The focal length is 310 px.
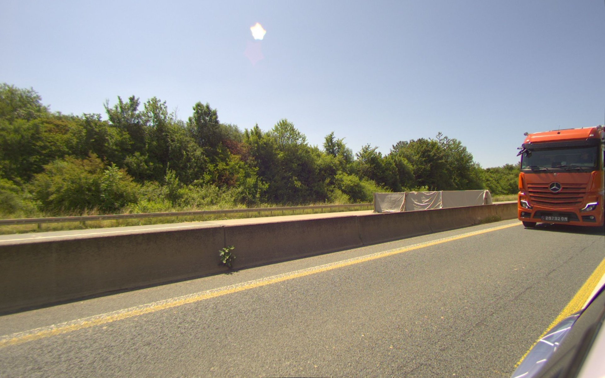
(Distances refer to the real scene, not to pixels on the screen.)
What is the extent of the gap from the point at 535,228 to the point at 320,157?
3268cm

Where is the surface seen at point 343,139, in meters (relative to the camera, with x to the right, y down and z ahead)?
(6.95, -6.86, 48.59)

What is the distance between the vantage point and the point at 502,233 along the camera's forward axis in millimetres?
10409

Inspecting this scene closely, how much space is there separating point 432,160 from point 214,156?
45.9 m

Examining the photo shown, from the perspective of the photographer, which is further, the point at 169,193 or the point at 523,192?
the point at 169,193

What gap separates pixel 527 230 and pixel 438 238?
4473mm

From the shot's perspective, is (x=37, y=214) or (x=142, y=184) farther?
(x=142, y=184)

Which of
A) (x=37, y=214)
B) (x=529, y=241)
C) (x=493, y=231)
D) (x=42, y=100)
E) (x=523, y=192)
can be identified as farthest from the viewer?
(x=42, y=100)

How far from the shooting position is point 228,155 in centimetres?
3442

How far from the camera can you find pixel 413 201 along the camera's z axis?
29080 millimetres

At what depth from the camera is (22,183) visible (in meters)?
22.5

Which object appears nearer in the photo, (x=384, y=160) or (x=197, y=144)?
(x=197, y=144)

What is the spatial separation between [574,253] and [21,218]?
2698 centimetres

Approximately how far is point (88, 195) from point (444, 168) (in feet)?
206

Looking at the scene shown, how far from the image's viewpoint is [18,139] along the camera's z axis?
23.8m

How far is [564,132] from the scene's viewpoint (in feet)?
37.9

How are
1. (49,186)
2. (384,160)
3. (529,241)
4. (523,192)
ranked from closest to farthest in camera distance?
(529,241), (523,192), (49,186), (384,160)

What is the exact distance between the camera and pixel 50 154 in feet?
82.3

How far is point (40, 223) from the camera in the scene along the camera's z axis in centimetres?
1808

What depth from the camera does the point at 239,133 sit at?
39.0 m

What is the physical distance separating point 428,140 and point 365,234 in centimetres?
6257

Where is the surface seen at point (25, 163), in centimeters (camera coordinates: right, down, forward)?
(-2064, -161, 2363)

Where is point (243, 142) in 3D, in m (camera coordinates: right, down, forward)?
(-6.50, -4.93, 37.11)
